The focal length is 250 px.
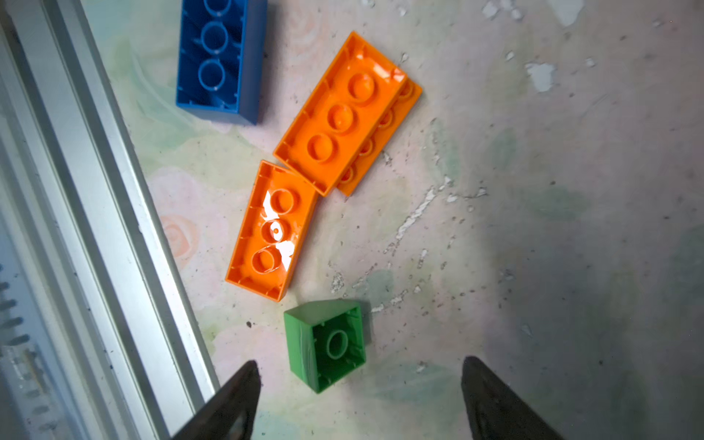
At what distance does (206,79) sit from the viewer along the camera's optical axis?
0.122 m

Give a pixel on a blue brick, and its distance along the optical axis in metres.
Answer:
(220, 57), 0.121 metres

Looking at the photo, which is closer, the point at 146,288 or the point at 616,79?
the point at 616,79

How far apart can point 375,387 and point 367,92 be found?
0.499 ft

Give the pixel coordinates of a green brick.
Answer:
(325, 345)

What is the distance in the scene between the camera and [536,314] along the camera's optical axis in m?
0.139

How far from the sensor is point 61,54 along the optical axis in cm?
14.4

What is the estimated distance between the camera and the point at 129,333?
0.508ft

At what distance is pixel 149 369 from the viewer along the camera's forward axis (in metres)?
0.154

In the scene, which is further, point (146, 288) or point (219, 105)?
point (146, 288)

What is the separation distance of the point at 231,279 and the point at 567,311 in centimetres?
18.6

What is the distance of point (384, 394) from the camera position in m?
0.147

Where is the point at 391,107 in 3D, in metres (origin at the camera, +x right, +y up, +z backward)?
(0.017, 0.057, -0.125)

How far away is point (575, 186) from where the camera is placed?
133 mm

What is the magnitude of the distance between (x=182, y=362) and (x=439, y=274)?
165 mm

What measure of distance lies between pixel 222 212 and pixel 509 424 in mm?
155

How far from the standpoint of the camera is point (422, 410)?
0.481 feet

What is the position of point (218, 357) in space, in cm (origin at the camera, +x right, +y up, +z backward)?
(-8.6, -7.4, -15.2)
